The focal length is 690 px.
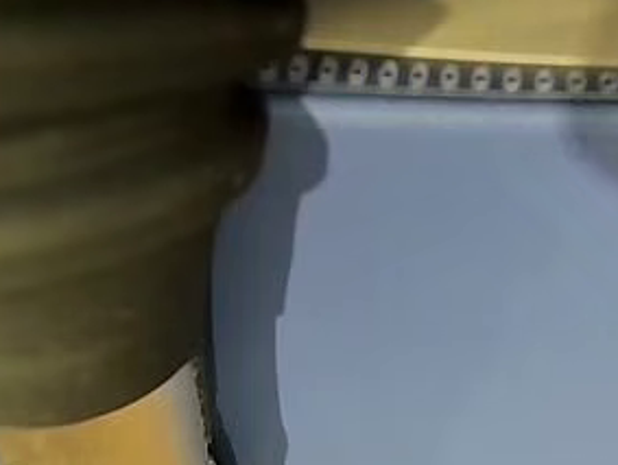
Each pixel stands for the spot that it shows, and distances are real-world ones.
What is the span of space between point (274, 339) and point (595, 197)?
0.045 meters

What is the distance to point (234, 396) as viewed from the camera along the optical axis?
0.102 m

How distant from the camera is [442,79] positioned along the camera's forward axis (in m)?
0.076

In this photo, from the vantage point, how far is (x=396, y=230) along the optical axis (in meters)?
0.083

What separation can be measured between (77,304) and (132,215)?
1.4cm

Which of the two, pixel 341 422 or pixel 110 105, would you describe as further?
pixel 341 422

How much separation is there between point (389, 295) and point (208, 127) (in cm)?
3.1

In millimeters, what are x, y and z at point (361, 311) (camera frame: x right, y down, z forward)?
(7, 10, 90)

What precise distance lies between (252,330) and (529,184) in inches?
1.62

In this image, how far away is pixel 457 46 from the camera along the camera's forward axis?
0.252ft

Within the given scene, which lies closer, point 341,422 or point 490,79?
point 490,79

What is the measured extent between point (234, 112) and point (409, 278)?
0.029m

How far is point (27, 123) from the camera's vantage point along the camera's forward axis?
0.218ft

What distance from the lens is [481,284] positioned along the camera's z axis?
8.5 centimetres

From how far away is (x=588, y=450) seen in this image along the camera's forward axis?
0.095 metres

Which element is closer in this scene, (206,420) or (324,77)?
(324,77)

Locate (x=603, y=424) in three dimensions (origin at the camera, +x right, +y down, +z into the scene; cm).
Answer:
(4.0, 2.6, 9.2)

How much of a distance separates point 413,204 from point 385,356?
0.078 feet

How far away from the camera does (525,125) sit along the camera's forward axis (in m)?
0.074

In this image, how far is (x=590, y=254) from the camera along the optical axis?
0.263 feet

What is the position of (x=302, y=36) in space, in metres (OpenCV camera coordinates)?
(-0.001, -0.022, 0.079)
